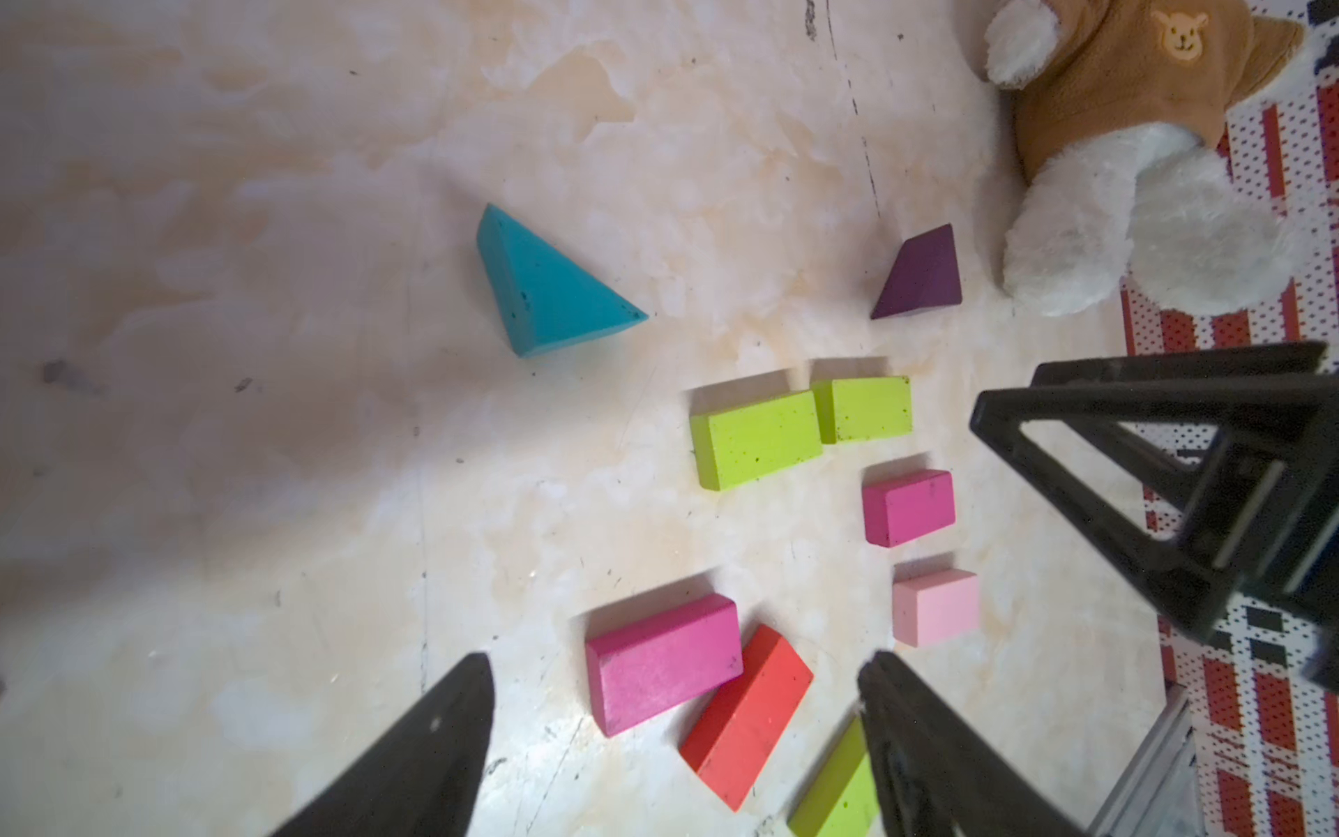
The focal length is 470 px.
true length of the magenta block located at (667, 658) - 6.2 cm
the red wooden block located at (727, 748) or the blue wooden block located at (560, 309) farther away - the red wooden block
